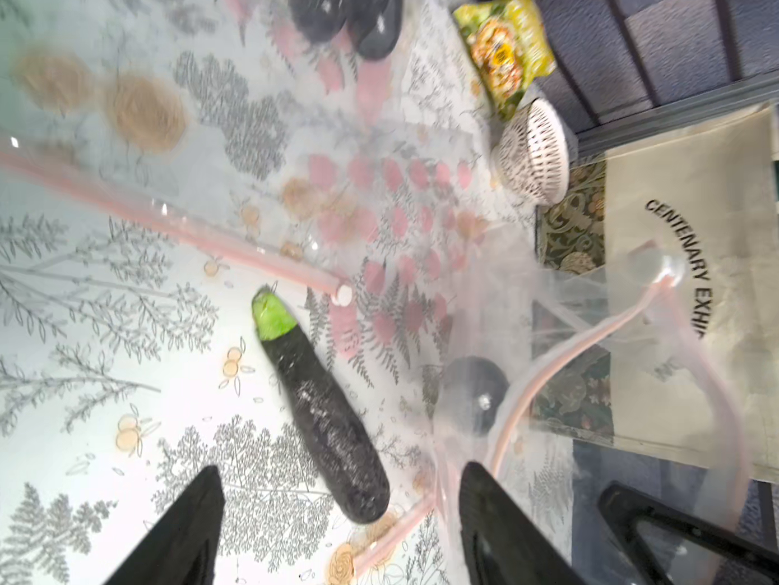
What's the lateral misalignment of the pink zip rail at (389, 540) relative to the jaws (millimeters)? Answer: right 42 mm
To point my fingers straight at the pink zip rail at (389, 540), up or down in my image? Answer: down
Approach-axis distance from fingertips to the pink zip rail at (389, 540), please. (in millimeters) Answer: 114 mm
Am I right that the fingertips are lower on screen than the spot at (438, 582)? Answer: no
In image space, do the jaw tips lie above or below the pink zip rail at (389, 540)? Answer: above
